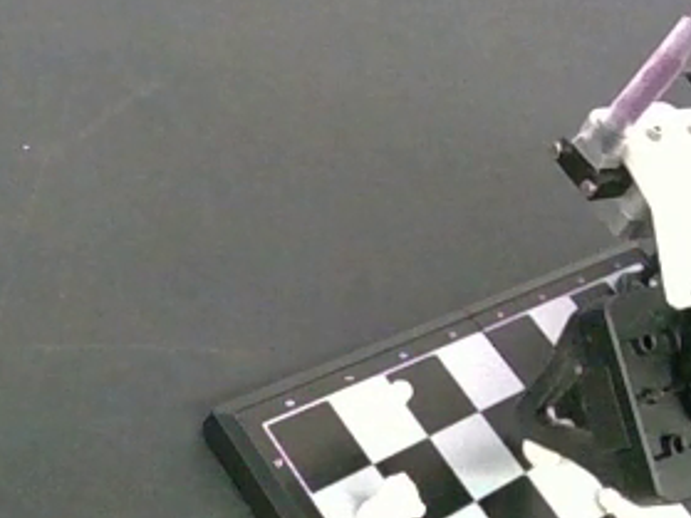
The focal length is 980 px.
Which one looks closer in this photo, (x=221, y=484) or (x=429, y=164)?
(x=221, y=484)

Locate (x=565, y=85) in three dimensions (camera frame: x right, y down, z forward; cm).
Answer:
(13.6, -10.6, 63.9)

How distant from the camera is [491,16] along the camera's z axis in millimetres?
657

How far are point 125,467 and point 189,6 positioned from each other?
0.282 metres

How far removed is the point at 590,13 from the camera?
0.717 meters

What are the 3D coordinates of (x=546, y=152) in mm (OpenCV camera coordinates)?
(114, -59, 583)

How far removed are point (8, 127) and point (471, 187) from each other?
0.240 meters

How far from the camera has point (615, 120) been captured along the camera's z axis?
330 mm

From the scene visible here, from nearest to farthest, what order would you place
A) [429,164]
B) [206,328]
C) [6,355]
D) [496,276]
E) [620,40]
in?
[6,355]
[206,328]
[496,276]
[429,164]
[620,40]

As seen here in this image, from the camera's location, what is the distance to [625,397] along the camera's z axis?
29.7 cm

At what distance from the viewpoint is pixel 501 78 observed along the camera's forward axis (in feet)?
2.015

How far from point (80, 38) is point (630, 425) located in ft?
1.055

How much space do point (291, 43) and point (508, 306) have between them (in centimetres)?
19.5

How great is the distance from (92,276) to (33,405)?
0.068 meters

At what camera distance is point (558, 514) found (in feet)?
1.279

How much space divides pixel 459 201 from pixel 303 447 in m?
0.202

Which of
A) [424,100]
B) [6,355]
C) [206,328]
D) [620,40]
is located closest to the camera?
[6,355]

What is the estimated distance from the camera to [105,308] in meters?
0.381

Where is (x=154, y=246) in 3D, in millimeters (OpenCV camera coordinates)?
(-81, -5, 413)

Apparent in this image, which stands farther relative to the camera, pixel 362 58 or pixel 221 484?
pixel 362 58

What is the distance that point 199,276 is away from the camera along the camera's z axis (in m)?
0.412

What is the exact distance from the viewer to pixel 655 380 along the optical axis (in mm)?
301
